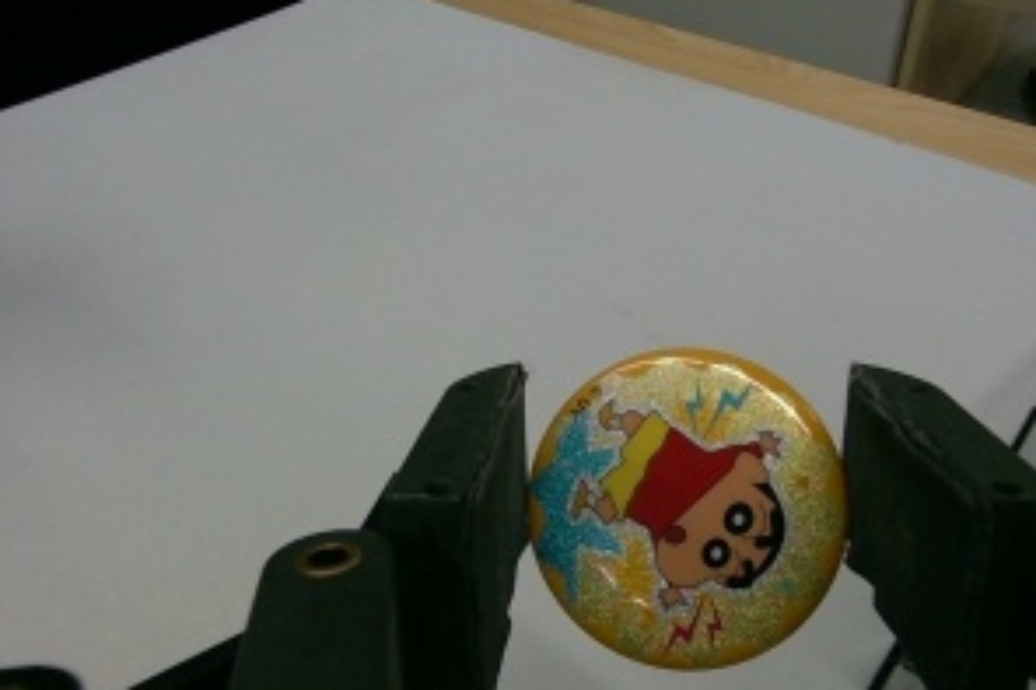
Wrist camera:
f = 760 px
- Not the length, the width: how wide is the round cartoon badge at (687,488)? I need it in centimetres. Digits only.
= 3.6
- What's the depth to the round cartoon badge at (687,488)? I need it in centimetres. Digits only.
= 8.6
